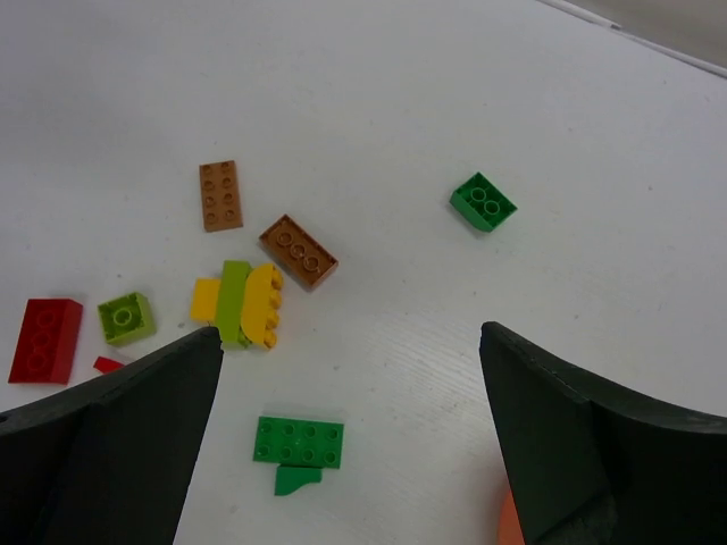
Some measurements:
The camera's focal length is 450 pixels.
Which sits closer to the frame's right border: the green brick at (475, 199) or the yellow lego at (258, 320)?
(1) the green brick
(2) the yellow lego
(1)
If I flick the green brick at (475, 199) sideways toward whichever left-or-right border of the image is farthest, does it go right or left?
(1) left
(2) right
(1)
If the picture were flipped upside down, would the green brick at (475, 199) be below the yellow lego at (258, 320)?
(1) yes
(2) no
(1)
